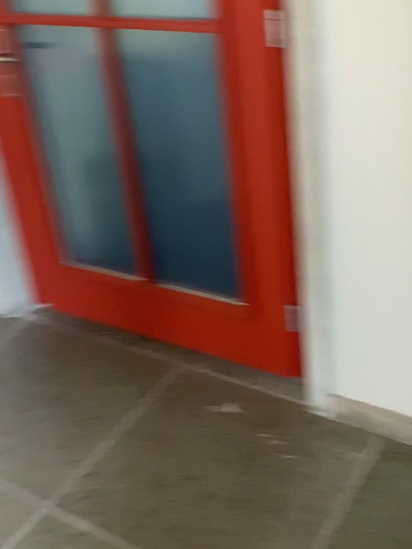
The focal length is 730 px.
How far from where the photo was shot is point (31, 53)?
8.74 ft

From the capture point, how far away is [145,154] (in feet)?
7.17

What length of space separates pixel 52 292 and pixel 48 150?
0.53 metres

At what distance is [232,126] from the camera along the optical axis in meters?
1.92

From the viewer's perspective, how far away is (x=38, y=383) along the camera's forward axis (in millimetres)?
2448

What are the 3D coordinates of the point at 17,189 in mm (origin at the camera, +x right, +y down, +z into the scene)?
(-639, -291, 2497)

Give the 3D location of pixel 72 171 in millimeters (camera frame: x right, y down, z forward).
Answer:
(-426, -329, 2343)

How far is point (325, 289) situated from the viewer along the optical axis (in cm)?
196

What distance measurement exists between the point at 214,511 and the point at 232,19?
124 cm

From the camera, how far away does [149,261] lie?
2374mm

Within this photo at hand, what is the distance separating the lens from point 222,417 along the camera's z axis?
221 centimetres

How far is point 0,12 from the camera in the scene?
2.34m

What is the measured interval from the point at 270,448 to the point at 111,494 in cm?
45

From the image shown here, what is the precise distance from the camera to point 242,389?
2306 millimetres

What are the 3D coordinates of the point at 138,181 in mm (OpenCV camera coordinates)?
(-207, -284, 2245)

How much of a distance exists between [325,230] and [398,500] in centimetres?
70

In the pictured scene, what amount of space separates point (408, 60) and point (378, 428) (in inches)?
41.1
